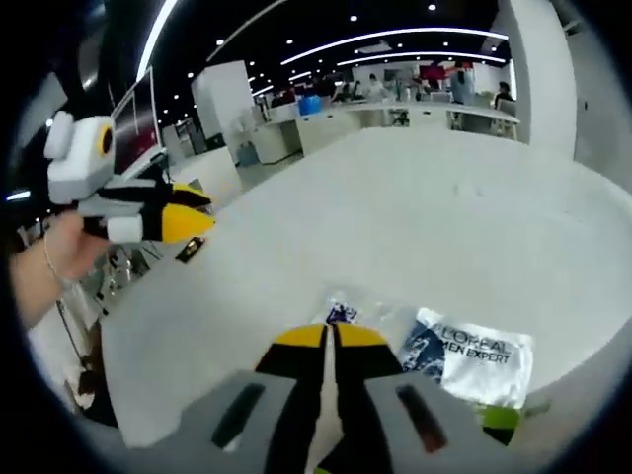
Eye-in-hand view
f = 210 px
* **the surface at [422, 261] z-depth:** 199 millimetres
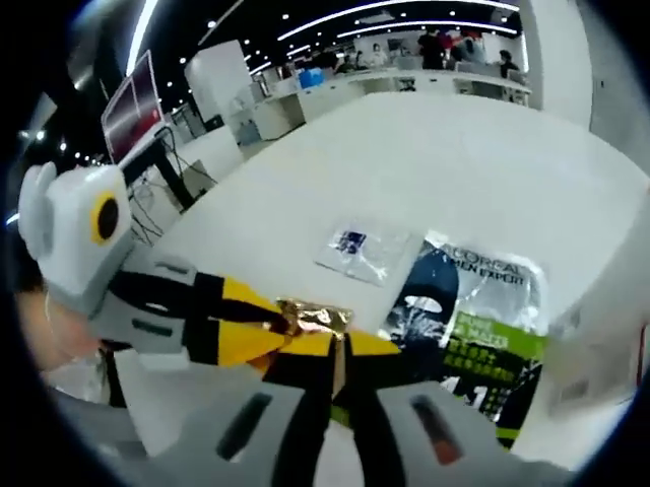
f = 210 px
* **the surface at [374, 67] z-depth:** 3755 millimetres
